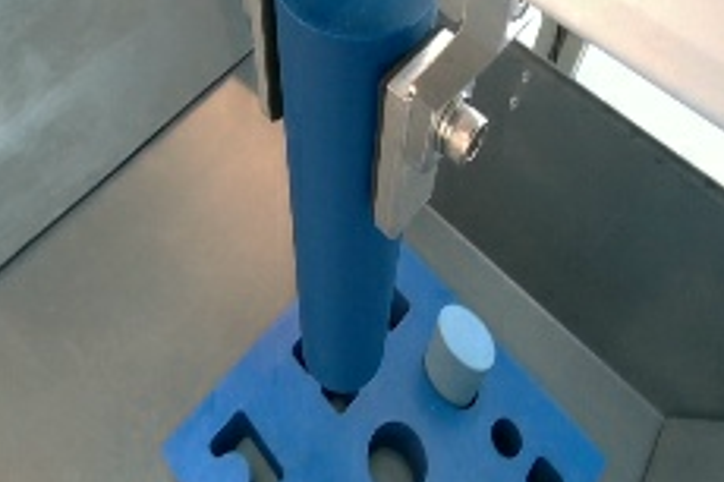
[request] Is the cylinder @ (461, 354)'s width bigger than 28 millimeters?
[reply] Yep
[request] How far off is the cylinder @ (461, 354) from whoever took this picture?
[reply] 332 millimeters from the camera.
